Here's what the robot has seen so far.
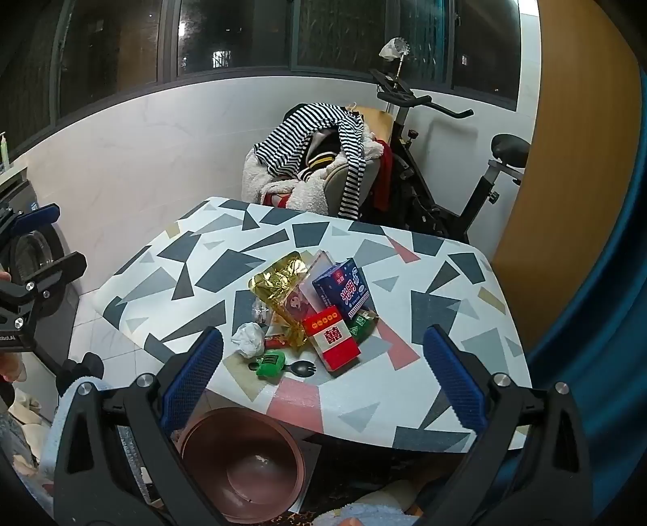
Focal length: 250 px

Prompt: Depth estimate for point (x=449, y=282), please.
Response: 536 millimeters or so.

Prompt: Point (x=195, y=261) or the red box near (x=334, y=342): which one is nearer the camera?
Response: Closer: the red box near (x=334, y=342)

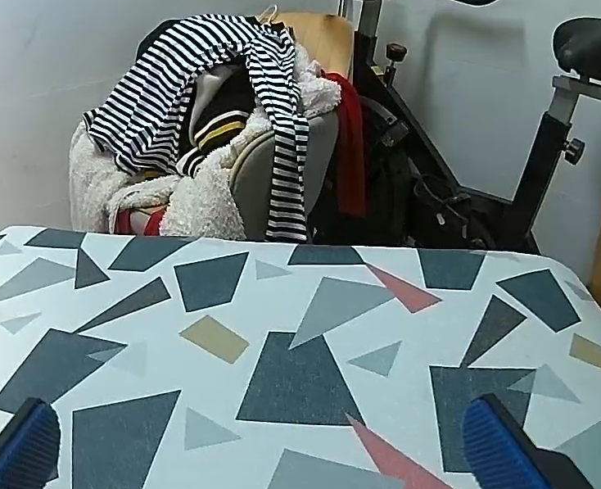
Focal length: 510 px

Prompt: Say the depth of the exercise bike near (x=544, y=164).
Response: 988 millimeters or so.

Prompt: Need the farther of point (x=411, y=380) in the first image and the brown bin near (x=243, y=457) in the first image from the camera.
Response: Farther: the brown bin near (x=243, y=457) in the first image

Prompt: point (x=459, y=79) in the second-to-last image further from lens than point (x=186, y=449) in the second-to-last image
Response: yes

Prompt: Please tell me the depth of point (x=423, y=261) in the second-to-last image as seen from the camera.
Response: 599 millimeters.

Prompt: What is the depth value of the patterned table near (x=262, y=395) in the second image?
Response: I'd estimate 478 millimeters.

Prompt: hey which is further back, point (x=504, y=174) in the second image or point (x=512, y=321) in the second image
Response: That would be point (x=504, y=174) in the second image.

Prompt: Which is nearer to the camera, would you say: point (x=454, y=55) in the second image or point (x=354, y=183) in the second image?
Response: Point (x=354, y=183) in the second image.

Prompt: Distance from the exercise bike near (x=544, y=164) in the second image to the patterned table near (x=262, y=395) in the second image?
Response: They're about 825 millimeters apart.

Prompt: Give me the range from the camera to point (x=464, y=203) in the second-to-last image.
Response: Depth: 1214 millimeters.

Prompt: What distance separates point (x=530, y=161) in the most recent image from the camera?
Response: The depth is 1009 millimeters.

